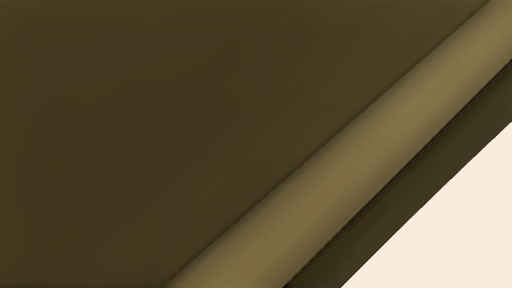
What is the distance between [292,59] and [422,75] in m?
0.433

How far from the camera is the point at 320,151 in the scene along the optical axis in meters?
0.568

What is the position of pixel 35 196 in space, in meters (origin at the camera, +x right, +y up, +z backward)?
(-0.075, -0.018, -0.166)

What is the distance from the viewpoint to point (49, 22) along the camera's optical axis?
0.370 feet

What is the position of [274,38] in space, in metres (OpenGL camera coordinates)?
(0.008, 0.047, -0.219)

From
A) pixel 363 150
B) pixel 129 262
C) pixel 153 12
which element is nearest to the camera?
pixel 153 12

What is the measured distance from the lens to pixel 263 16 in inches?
7.63

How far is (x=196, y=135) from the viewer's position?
23.7 centimetres

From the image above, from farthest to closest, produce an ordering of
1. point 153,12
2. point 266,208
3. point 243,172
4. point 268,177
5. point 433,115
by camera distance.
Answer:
point 433,115
point 266,208
point 268,177
point 243,172
point 153,12

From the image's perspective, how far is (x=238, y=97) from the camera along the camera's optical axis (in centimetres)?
24.1

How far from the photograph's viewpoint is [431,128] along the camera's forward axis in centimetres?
60.5

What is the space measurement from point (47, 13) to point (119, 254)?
0.672 ft

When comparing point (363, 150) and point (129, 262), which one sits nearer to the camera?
point (129, 262)

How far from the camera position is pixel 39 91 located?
0.420 feet

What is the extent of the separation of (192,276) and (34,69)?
393 millimetres

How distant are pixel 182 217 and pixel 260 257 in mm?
190

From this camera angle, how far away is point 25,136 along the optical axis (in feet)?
0.452

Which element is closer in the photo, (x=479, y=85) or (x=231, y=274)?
(x=231, y=274)

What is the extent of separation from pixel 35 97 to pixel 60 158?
37 millimetres

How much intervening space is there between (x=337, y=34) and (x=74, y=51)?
188mm

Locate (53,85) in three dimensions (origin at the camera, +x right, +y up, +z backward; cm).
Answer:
(-5.4, 1.6, -13.0)

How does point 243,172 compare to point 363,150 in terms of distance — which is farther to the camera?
point 363,150

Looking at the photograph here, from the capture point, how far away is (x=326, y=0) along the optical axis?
0.760ft
